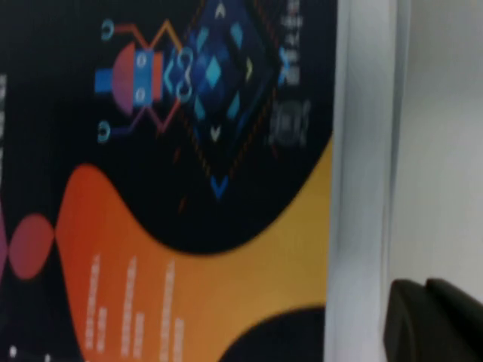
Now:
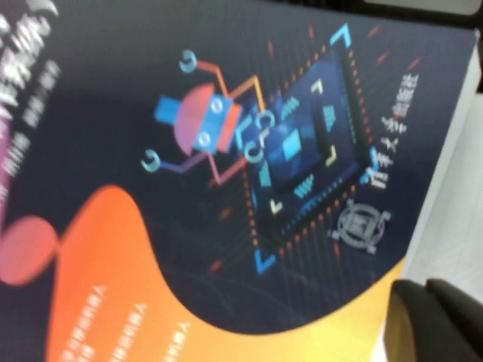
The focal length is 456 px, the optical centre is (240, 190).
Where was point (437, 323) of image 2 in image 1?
on the gripper
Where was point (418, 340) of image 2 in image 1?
on the gripper
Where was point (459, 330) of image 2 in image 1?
on the gripper
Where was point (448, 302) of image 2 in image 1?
on the gripper
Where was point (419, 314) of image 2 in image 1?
on the gripper
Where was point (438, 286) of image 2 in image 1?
on the gripper
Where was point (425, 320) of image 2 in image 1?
on the gripper
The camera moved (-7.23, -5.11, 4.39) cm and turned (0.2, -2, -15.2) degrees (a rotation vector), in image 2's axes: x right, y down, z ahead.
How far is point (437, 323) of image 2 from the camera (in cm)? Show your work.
Same point in image 1: it moves with the camera, so can't triangulate
Estimated depth ≈ 9.2 cm
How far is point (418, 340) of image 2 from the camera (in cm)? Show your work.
Same point in image 1: it moves with the camera, so can't triangulate
Estimated depth ≈ 9.0 cm
